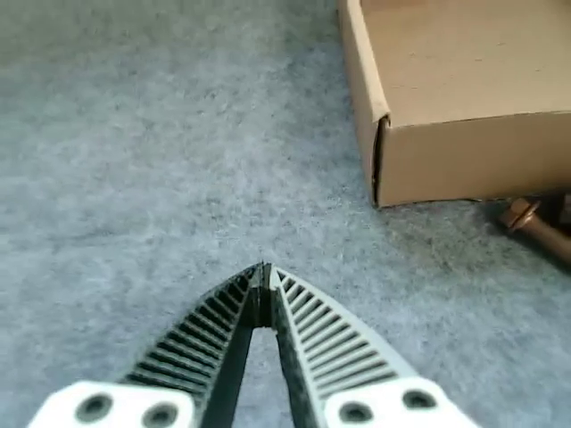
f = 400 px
Operator: How far is the point at (x=290, y=64) from me, looking through this camera (cm)? Round it. Number only.
Robot: 27
Operator: How far is the point at (x=333, y=333) from me, looking through this camera (cm)? Round it. Number only.
Robot: 10
Operator: How far is the point at (x=36, y=299) from me, looking through this camera (cm)? Round it. Number only.
Robot: 21
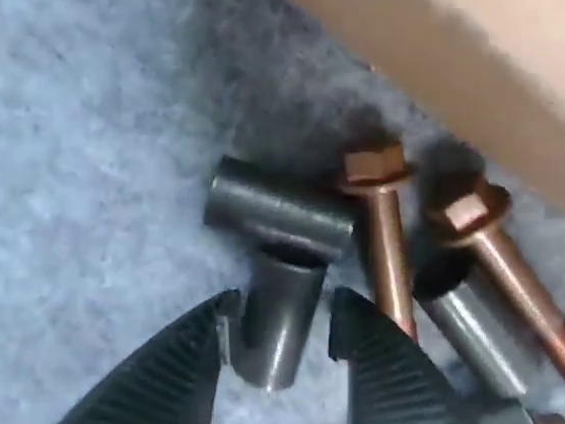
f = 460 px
Operator: How far is the point at (x=269, y=57) from me, looking through this camera (cm)? Round it. Number only.
Robot: 12
Operator: How far is the point at (x=175, y=158) from me, looking through this camera (cm)? Round it. Number only.
Robot: 13
Operator: How far is the point at (x=348, y=123) from me, looking through this camera (cm)? Round it. Number only.
Robot: 12
